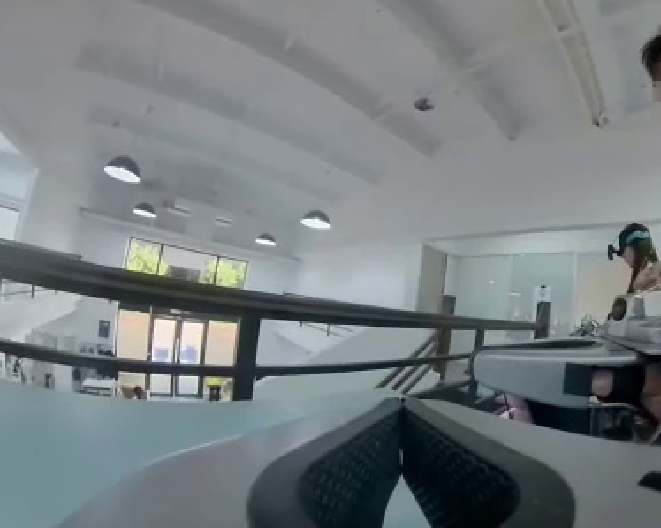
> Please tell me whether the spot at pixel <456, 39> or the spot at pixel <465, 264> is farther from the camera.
The spot at pixel <465, 264>.
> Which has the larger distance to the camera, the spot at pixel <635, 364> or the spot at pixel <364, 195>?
The spot at pixel <364, 195>.
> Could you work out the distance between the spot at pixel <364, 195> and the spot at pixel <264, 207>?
8.9 feet.
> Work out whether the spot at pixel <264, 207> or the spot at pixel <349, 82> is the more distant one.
The spot at pixel <264, 207>.
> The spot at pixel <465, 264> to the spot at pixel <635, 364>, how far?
19.0 feet.
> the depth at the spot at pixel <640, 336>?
0.3 feet.
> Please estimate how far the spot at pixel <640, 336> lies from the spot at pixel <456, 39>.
11.0 feet.
